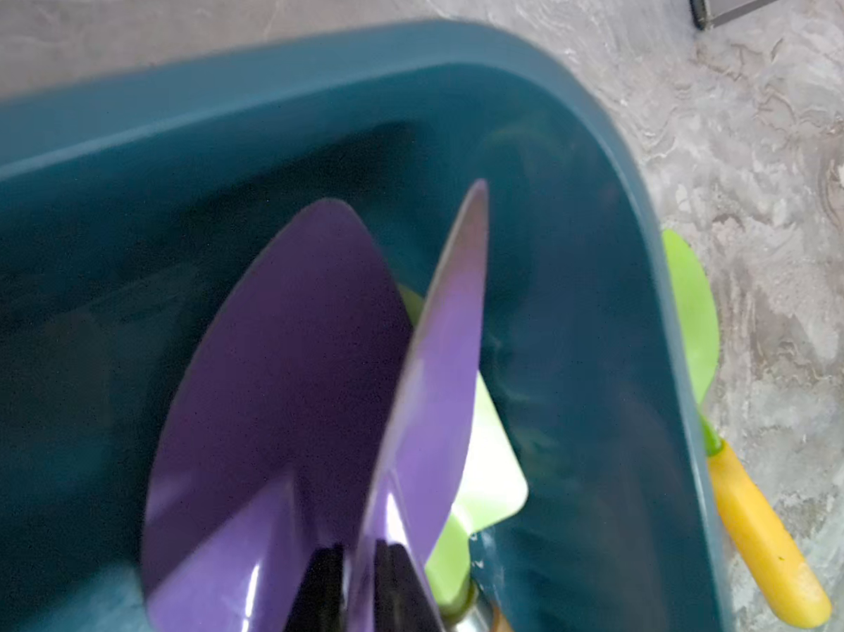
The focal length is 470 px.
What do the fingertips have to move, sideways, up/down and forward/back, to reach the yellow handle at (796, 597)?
right 215 mm, down 141 mm and forward 82 mm
